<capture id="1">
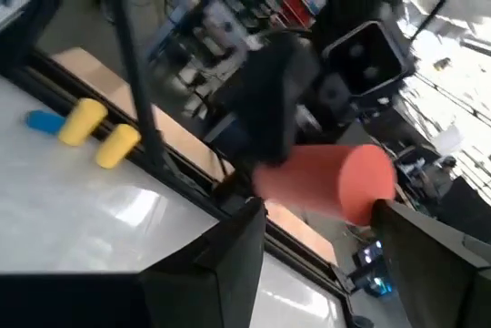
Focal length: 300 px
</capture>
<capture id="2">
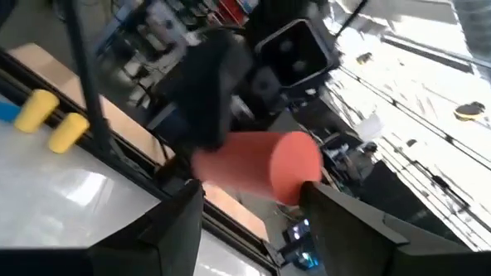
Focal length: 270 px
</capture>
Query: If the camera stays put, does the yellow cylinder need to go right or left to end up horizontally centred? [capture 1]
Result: right
